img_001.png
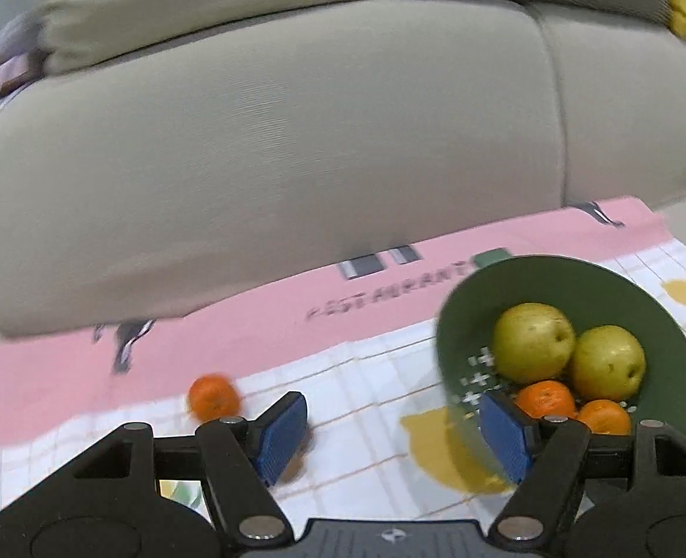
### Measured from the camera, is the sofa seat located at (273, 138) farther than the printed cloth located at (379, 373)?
Yep.

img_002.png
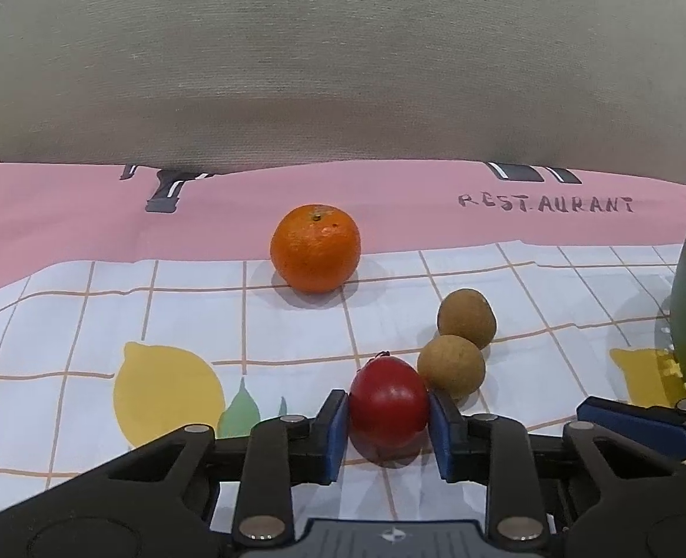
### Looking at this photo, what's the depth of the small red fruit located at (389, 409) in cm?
13.4

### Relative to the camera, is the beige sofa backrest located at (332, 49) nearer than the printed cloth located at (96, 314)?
Nope.

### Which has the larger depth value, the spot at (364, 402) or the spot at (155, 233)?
spot at (155, 233)

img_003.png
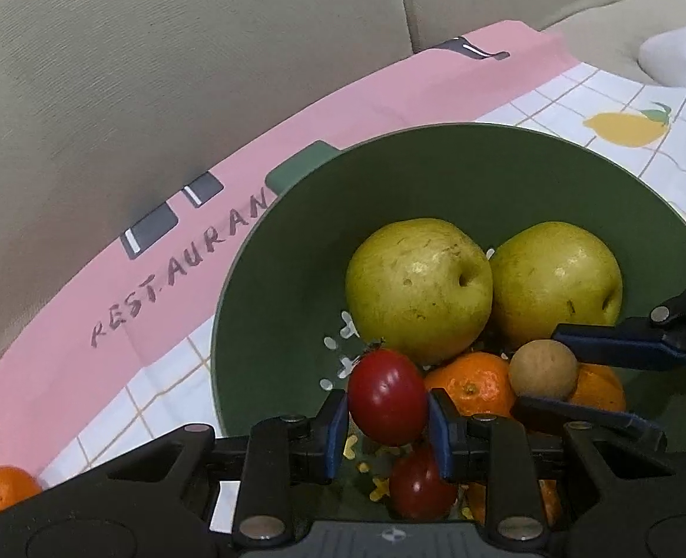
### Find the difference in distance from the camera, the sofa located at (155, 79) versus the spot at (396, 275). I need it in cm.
10.9

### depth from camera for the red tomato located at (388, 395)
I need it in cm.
13.6

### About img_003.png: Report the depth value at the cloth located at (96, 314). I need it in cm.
25.8

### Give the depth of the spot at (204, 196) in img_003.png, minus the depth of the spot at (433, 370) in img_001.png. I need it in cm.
-5.4

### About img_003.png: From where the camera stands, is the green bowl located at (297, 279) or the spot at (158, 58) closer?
green bowl located at (297, 279)

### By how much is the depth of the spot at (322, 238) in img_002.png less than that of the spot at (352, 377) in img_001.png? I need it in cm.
15.6

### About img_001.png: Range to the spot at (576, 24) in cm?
46.1

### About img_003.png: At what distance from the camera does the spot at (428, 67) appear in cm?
34.6

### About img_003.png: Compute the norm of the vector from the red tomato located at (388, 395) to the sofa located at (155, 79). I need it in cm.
27.1

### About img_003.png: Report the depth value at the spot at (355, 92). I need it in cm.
33.9

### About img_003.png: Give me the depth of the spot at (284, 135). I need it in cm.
32.0

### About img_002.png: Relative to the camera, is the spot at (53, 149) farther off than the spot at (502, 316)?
Yep.

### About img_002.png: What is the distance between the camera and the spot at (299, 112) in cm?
32.0

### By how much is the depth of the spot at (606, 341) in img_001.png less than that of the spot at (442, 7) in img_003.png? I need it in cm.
8.5

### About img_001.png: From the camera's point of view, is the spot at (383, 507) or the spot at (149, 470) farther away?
spot at (383, 507)

